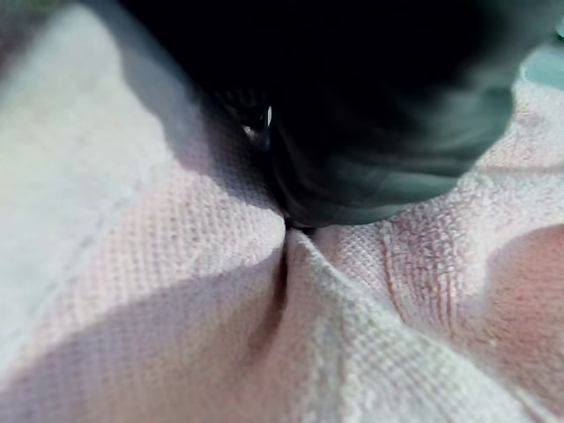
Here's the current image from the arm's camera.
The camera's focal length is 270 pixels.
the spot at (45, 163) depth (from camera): 0.063 metres
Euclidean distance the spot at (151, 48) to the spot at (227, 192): 0.043 metres
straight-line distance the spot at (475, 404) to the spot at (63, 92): 0.128 metres
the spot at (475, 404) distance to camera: 0.067 metres
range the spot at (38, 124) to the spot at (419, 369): 0.111 metres
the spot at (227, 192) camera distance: 0.071 metres
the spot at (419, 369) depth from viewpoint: 0.068 metres
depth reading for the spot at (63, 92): 0.062 metres
